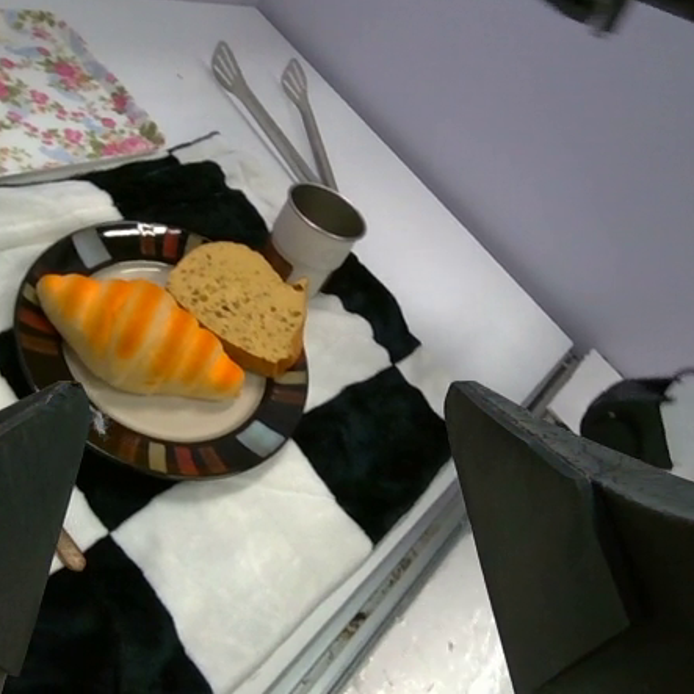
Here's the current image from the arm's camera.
[request] What's the along-axis gap between the gripper tips and the croissant near <140, 334>?
(1) 0.16m
(2) 0.31m
[reply] (1) 0.16m
[request] fingertips to the slice near <237, 301> under 0.5m?
(1) No
(2) Yes
[reply] (2) Yes
[request] How much space is there between your fingertips and the plate near <174, 447>?
(1) 0.54m
(2) 0.27m
[reply] (2) 0.27m
[request] Give me the side offset to the croissant near <140, 334>, measured from the fingertips.
(1) 0.09m left
(2) 0.09m right
[reply] (1) 0.09m left
